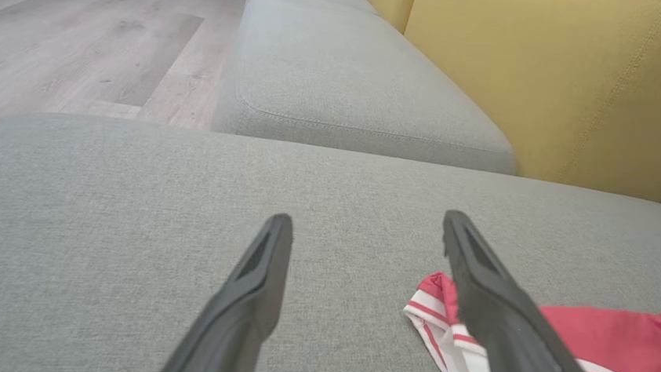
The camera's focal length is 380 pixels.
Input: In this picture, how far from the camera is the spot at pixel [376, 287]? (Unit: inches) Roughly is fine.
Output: About 11 inches.
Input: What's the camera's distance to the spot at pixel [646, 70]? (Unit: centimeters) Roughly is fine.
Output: About 57 centimeters.
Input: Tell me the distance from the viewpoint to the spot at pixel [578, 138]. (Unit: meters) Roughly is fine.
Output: About 0.66 meters.
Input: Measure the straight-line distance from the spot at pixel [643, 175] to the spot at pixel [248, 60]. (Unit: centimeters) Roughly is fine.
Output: About 79 centimeters.
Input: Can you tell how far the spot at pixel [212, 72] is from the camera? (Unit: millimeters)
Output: About 1582 millimeters.
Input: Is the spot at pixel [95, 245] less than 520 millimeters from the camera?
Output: Yes.
